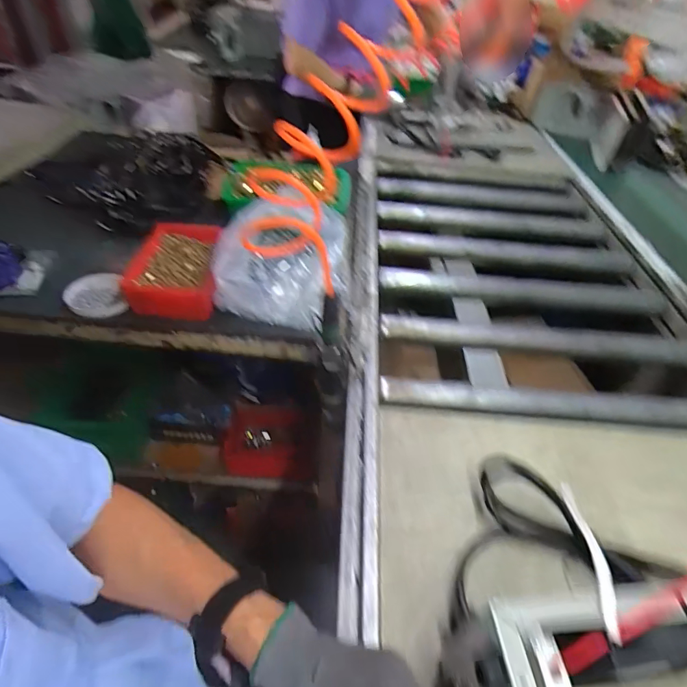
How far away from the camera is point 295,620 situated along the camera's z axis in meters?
0.350

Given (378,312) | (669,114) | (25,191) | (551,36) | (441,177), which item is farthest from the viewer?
(551,36)

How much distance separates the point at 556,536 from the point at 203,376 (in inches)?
30.98

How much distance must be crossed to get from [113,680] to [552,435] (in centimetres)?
57.1

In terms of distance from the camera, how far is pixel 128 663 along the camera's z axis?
43.5 cm

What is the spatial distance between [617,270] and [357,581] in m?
0.917

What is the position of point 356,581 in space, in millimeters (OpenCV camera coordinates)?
(13, 241, 441)

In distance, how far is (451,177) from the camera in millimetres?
1282

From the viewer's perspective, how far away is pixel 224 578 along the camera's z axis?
1.194 ft

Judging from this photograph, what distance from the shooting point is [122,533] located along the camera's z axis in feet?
1.205

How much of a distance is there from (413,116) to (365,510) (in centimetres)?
135.8

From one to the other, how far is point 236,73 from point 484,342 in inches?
61.86

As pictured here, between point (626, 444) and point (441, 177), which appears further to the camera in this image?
point (441, 177)

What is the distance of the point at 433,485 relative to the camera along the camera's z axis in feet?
1.717

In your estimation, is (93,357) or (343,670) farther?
(93,357)

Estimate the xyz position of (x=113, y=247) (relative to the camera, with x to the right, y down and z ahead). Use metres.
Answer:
(-0.434, -0.181, 0.820)

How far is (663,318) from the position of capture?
0.875 metres

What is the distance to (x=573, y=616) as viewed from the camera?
0.294 metres

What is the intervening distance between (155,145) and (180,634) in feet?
3.271

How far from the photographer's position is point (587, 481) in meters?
0.533

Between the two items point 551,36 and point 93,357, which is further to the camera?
point 551,36

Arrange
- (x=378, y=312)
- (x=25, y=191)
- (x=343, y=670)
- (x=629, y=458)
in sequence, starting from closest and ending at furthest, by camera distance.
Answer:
(x=343, y=670), (x=629, y=458), (x=378, y=312), (x=25, y=191)

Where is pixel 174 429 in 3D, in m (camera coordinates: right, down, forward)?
(-0.381, 0.194, 0.980)
